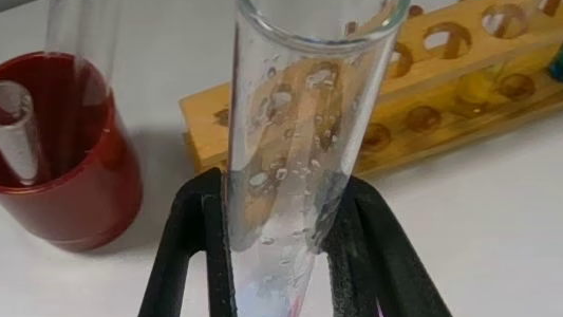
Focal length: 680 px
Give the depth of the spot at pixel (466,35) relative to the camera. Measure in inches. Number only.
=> 13.3
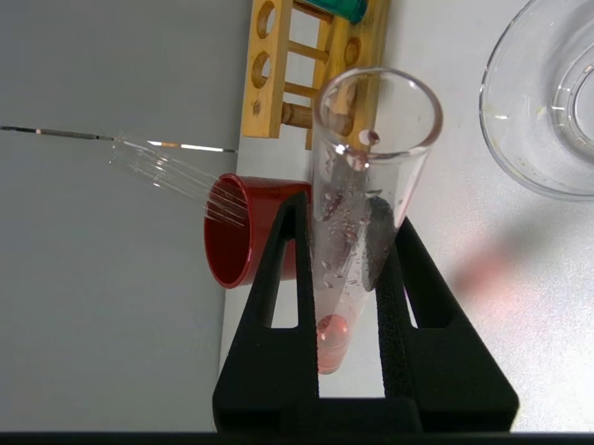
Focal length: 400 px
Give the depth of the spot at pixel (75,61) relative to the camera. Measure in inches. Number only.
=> 14.7
